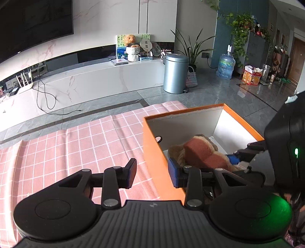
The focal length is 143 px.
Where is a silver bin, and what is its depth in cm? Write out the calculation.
Location: (176, 74)
Opposite edges: (163, 72), (187, 74)
Apparent size = sqrt((187 - 163)**2 + (74 - 72)**2) = 24 px
Physical size ~ 24.2 cm
Depth = focal length * physical size / apparent size = 143 * 24.2 / 24 = 144.2 cm
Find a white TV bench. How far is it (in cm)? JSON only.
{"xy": [85, 82], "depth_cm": 118.6}
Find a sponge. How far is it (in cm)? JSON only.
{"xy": [202, 152], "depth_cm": 22.4}
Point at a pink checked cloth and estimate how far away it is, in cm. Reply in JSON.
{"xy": [76, 145], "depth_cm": 34.8}
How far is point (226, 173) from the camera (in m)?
0.086
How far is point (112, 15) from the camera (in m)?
1.077
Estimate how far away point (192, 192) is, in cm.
6.8
